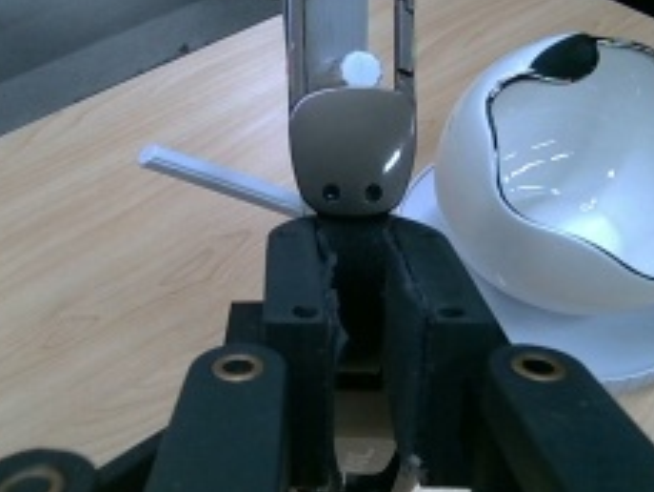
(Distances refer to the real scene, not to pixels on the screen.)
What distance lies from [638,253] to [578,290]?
0.08m

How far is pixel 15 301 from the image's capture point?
0.34 metres

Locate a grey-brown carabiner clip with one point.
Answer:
[355, 107]

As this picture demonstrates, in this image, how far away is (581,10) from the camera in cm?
52.1

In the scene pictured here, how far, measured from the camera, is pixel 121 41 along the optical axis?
151.3 cm

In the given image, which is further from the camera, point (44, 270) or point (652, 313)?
point (44, 270)

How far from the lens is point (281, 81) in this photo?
461 mm

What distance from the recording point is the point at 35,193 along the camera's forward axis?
389mm

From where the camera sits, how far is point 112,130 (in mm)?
428

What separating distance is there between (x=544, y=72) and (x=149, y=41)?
1.42 m

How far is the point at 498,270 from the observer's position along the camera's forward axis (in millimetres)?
285

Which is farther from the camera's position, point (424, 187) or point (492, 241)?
point (424, 187)

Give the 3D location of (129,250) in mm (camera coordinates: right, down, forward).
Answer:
(-116, 2, 359)

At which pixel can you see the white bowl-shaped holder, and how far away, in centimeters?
[601, 178], 34.1 centimeters

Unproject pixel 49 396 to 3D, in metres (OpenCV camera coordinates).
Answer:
(-0.137, 0.074, 0.299)

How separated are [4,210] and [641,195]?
1.214ft

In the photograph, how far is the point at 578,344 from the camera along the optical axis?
303 millimetres

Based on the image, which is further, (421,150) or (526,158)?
(421,150)

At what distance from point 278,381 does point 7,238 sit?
13.77 inches

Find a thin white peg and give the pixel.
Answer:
[218,178]
